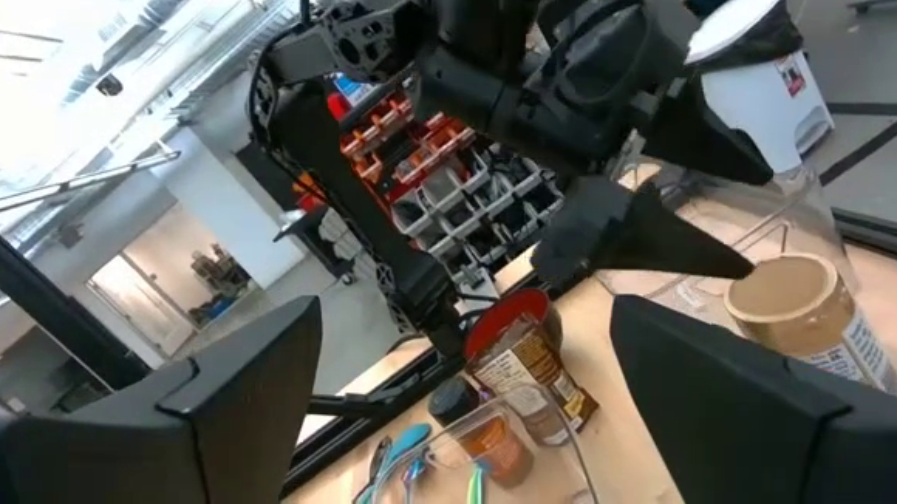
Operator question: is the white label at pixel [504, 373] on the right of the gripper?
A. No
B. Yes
B
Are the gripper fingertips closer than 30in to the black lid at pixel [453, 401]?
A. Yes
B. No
A
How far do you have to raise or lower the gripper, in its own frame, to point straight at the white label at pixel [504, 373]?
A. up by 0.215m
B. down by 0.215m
B
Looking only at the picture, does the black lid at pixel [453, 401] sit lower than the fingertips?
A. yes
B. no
A
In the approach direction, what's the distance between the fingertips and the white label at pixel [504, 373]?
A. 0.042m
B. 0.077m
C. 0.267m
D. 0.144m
C
